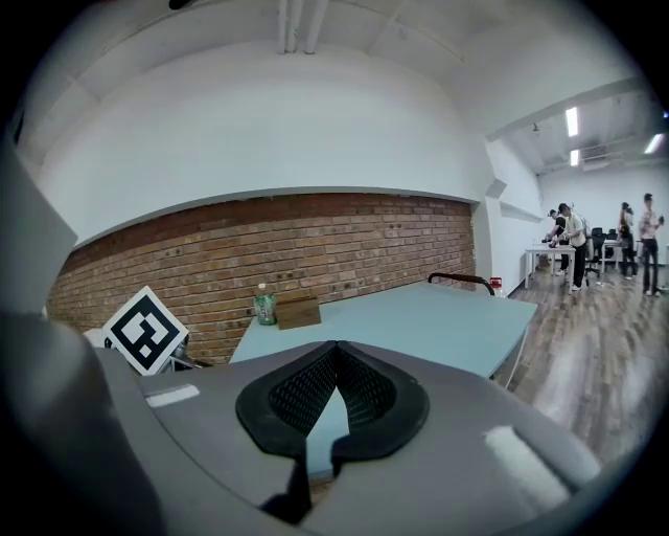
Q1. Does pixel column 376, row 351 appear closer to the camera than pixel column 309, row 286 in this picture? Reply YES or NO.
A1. YES

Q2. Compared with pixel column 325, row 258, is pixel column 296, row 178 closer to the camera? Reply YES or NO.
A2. YES

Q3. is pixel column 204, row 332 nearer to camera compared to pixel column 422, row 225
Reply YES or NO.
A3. YES

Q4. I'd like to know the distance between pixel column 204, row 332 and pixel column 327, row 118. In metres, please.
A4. 1.473 m

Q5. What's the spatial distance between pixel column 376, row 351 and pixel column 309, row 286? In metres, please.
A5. 0.834 m

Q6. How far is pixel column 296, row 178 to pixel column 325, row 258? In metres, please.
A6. 0.463 m

